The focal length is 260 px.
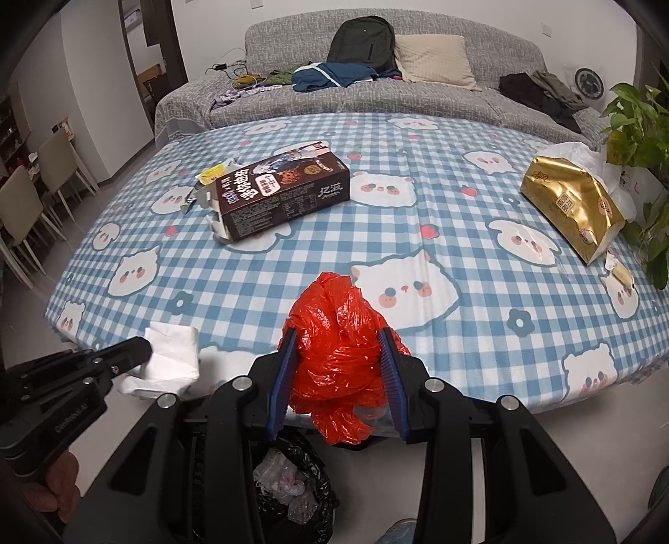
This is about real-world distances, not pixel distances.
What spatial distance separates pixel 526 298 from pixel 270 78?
149.9 cm

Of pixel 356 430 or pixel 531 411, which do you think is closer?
pixel 356 430

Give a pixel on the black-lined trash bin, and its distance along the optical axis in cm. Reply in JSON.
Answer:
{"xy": [289, 486], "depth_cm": 38.2}

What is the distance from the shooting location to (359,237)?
0.882 feet

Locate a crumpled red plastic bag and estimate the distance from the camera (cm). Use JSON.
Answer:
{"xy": [338, 356], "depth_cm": 10.3}

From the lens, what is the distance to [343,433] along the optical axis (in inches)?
4.36

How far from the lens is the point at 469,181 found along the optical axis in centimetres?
32.8

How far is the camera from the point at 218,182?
0.928 ft

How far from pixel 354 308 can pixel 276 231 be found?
0.20 meters

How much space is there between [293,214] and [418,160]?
0.22 m

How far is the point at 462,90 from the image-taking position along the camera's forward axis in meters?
0.91

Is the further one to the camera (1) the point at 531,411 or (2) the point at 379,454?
(2) the point at 379,454

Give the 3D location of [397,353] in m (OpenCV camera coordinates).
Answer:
(0.022, 0.032, 0.096)

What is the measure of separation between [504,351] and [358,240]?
179 mm

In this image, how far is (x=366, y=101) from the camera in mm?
817

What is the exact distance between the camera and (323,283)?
133mm

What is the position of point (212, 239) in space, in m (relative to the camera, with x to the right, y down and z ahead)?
(-0.157, -0.040, 0.285)

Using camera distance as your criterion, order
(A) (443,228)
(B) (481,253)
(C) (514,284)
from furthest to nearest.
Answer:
1. (A) (443,228)
2. (B) (481,253)
3. (C) (514,284)

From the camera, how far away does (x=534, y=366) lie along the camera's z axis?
167 millimetres
